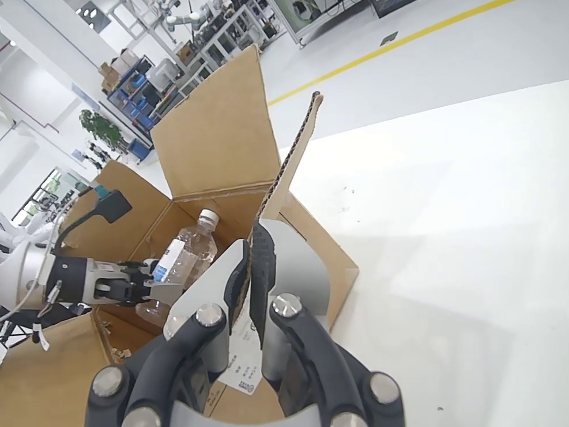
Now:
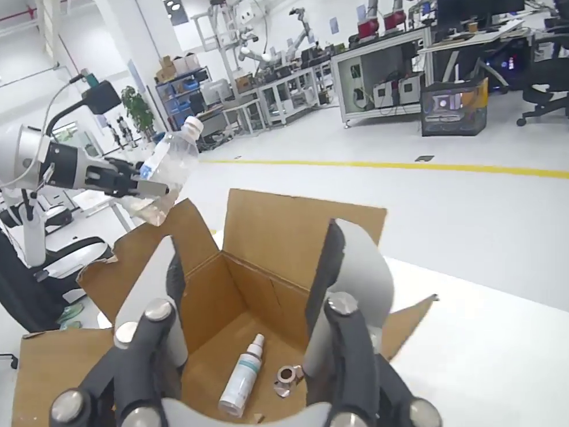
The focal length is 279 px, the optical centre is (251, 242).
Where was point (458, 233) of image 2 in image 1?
[447, 97]
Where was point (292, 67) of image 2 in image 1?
[225, 14]
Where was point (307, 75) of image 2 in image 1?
[244, 15]
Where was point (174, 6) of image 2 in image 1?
[91, 13]
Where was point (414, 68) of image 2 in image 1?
out of view
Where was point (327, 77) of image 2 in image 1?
[267, 9]
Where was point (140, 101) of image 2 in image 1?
[101, 119]
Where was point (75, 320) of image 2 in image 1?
hidden
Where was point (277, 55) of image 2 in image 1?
[204, 9]
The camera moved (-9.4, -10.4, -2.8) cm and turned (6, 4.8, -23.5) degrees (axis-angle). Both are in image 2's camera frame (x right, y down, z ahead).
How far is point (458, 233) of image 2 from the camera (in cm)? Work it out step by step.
Same point in image 1: (447, 97)
Lens distortion: too large to triangulate
Estimated depth ≈ 142.8 cm
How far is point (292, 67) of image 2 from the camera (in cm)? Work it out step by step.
Same point in image 1: (225, 14)
Lens distortion: too large to triangulate
Estimated depth ≈ 499.5 cm
